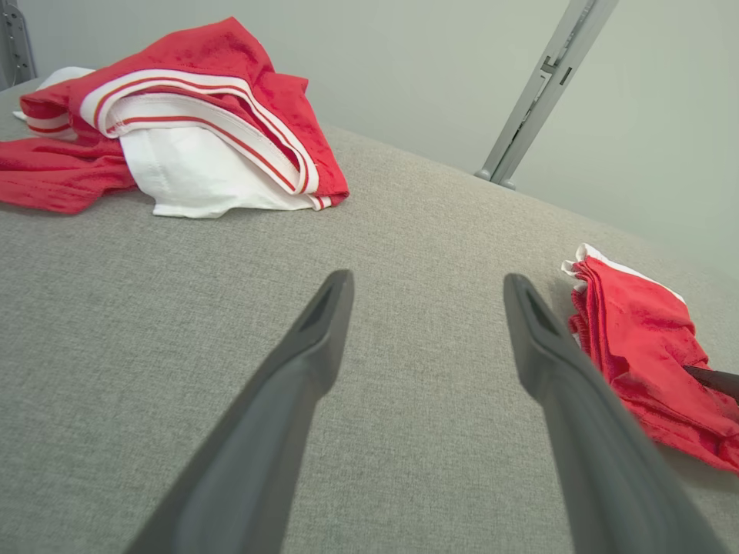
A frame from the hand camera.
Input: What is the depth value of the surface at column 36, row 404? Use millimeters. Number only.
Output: 187
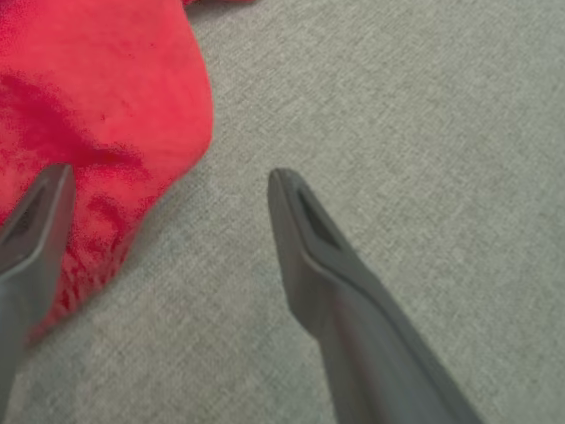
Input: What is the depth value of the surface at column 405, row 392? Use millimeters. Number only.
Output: 66
